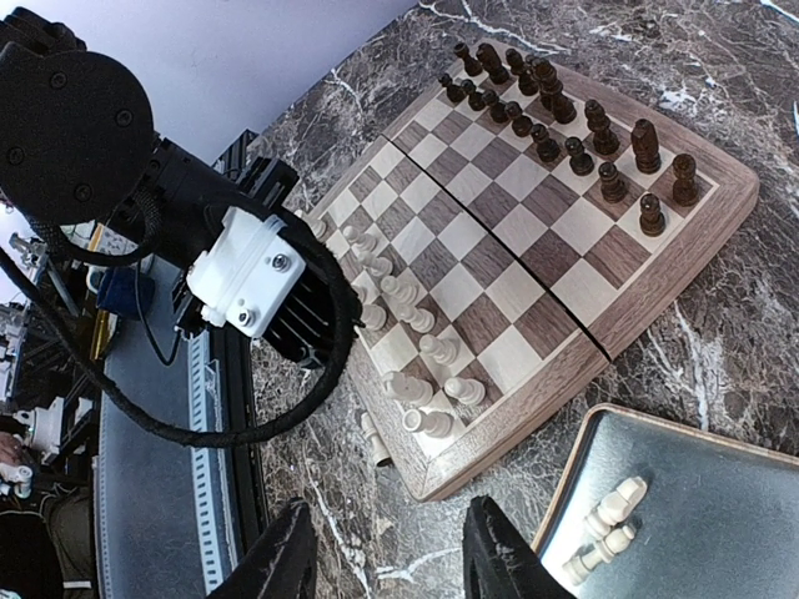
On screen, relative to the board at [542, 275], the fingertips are lower.
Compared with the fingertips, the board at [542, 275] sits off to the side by 9 centimeters right.
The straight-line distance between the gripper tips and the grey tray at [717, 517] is 20 centimeters.
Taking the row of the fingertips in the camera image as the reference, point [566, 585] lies below it.
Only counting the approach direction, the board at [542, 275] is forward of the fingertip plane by 17 centimeters.
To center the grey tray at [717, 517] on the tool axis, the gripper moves 17 centimeters right and 8 centimeters down.
